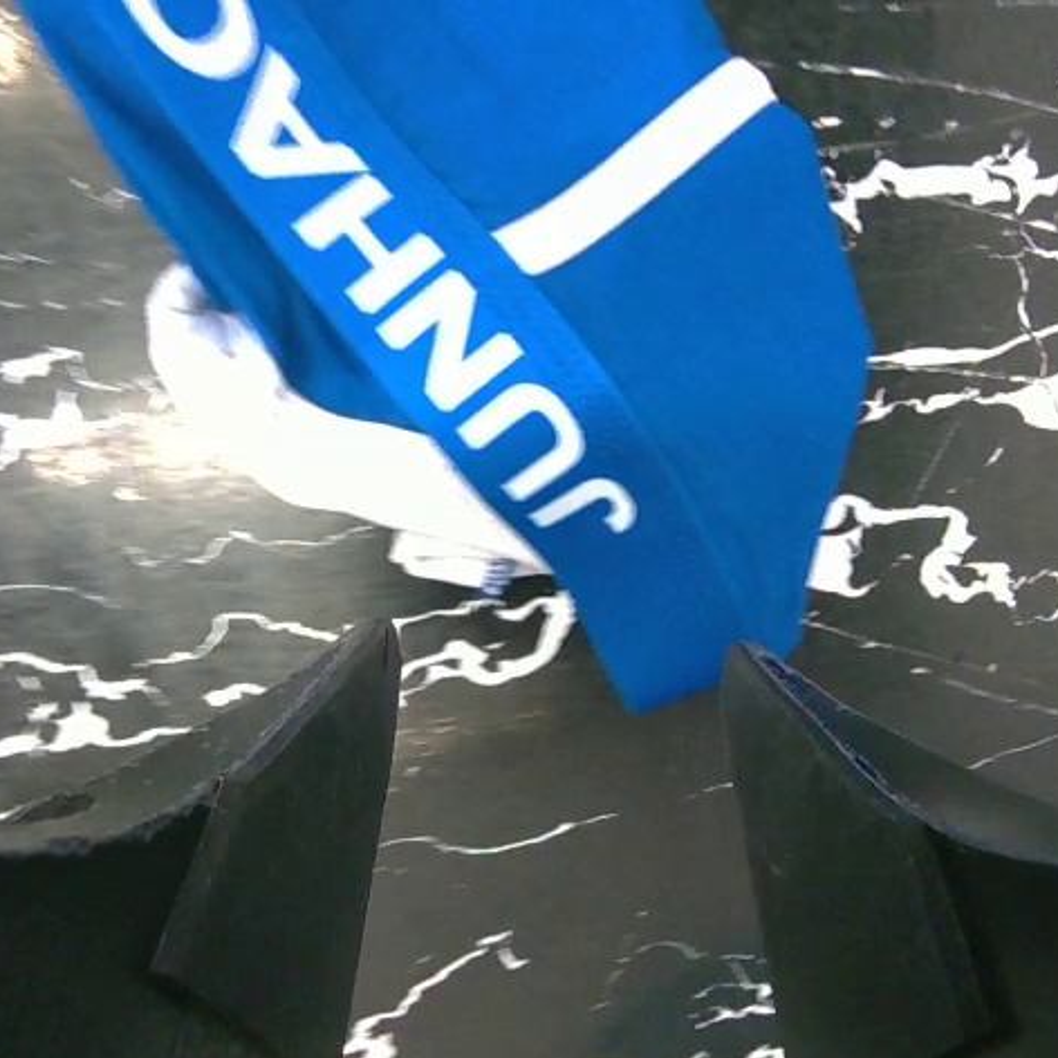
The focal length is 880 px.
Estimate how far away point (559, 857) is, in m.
0.204
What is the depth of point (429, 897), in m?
0.204
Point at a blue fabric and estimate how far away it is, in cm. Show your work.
Position in the image: (682, 337)
Edges: (319, 402), (723, 50)
Span in the image = √((723 - 319)² + (402 - 50)²) = 536 px
Real span ≈ 9.6 cm
Depth = focal length × real span / span in the image = 880 × 9.6 / 536 = 15.8 cm
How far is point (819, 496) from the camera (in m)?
0.172
